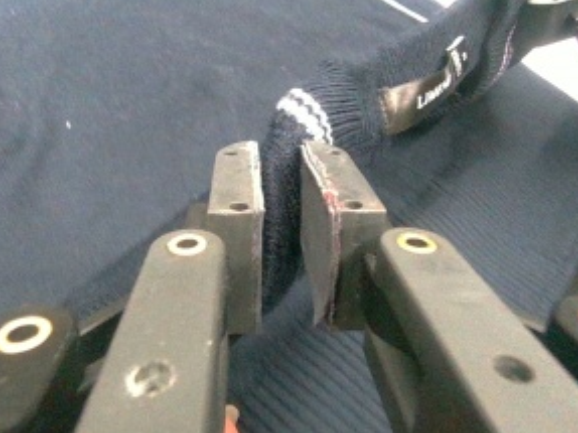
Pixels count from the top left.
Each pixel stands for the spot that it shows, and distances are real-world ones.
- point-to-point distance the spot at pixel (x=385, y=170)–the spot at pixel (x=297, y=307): 9.4 cm
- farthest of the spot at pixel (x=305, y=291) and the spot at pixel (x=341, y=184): the spot at pixel (x=305, y=291)
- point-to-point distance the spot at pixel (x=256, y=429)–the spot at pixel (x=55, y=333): 9.1 cm
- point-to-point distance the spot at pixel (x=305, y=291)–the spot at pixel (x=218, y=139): 8.5 cm
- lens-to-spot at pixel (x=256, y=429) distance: 13.3 cm
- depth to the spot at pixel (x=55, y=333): 5.8 cm
